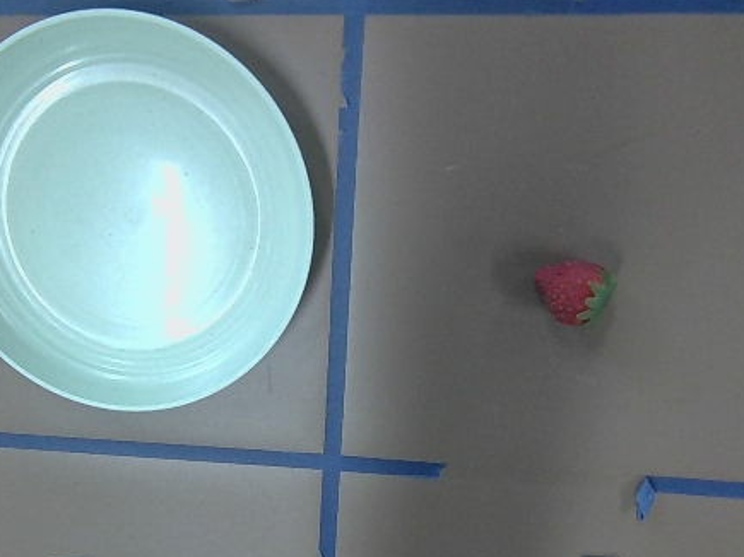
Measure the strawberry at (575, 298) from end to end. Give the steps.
Real size: about 3.1 cm
Endpoints: (575, 260), (575, 325)
Size in the image = 325 - 260 = 65 px
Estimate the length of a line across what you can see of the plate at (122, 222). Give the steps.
Real size: about 19.7 cm
Endpoints: (120, 11), (120, 409)
Size in the image = 409 - 11 = 398 px
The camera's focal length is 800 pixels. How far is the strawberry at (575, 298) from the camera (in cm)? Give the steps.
Distance from the camera = focal length * real size / size in the image = 800 * 3.1 / 65 = 38.2 cm
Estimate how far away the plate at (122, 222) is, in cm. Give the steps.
Distance from the camera = focal length * real size / size in the image = 800 * 19.7 / 398 = 39.6 cm
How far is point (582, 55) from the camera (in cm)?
36.5
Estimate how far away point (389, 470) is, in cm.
44.7
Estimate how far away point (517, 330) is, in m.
0.41
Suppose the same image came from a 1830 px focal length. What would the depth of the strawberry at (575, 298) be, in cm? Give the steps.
Distance from the camera = focal length * real size / size in the image = 1830 * 3.1 / 65 = 87.3 cm
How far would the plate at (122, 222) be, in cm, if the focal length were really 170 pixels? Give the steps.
Distance from the camera = focal length * real size / size in the image = 170 * 19.7 / 398 = 8.4 cm
